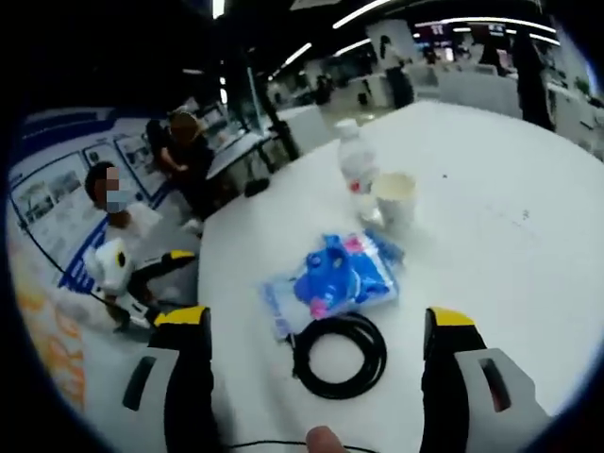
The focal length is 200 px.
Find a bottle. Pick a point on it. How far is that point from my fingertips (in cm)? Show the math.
Where the fingertips would meet: at (329, 302), depth: about 12.8 cm
Bottle: at (355, 153), depth: about 27.5 cm
Forward = object depth - fingertip depth = 27.5 - 12.8 = 14.7 cm
Right of the fingertips: about 5.1 cm
Down from the fingertips: about -15.4 cm
Total distance = sqrt(forward^2 + right^2 + down^2) = sqrt(14.7^2 + 5.1^2 + (-15.4)^2) = 21.9 cm
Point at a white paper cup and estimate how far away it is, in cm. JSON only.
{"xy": [393, 189], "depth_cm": 27.0}
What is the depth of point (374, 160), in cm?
29.0
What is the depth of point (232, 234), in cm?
52.6
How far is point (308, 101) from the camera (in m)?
4.452
